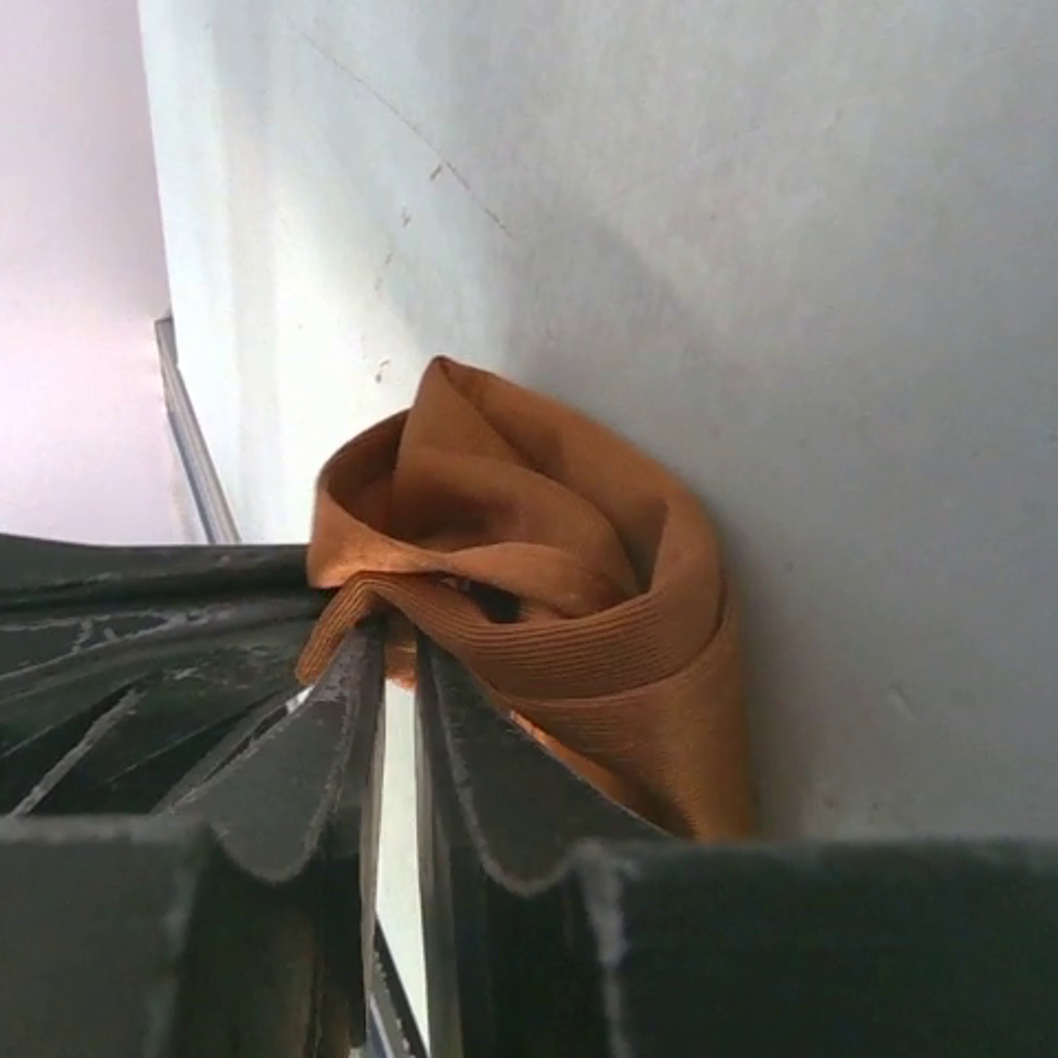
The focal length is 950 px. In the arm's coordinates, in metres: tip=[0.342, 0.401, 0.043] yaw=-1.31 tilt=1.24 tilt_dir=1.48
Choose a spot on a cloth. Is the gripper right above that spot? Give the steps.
Cloth: at (508, 530)
Where the gripper would land: (399, 637)
Error right in the image ≈ 0.009 m
Error up in the image ≈ 0.022 m
Image right, in the arm's axes = (cos(yaw), sin(yaw)) = (cos(-1.31), sin(-1.31)) = (0.258, -0.966)
Image up, in the arm's axes = (-sin(yaw), cos(yaw)) = (0.966, 0.258)
Move = error right · image right + error up · image up = 0.009 · (0.258, -0.966) + 0.022 · (0.966, 0.258) = (0.024, -0.003) m
New position = tip + move = (0.342, 0.401) + (0.024, -0.003) = (0.366, 0.398) m
Length of the move = √(0.024² + (-0.003)²) = 0.024 m
Lined up (within 0.02 m)? 0.024 ≥ 0.02, so no
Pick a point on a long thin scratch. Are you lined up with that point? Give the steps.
Long thin scratch: at (481, 208)
Where the gripper would land: (399, 637)
Error right in the image ≈ -0.036 m, ignoring height (the point only appears right of the landing spot because of the viewpoint)
Error up in the image ≈ 0.056 m
Image right, in the arm's axes = (cos(yaw), sin(yaw)) = (cos(-1.31), sin(-1.31)) = (0.258, -0.966)
Image up, in the arm's axes = (-sin(yaw), cos(yaw)) = (0.966, 0.258)
Move = error right · image right + error up · image up = -0.036 · (0.258, -0.966) + 0.056 · (0.966, 0.258) = (0.045, 0.049) m
New position = tip + move = (0.342, 0.401) + (0.045, 0.049) = (0.387, 0.450) m
Length of the move = √(0.045² + 0.049²) = 0.067 m
Lined up (within 0.02 m)? 0.067 ≥ 0.02, so no
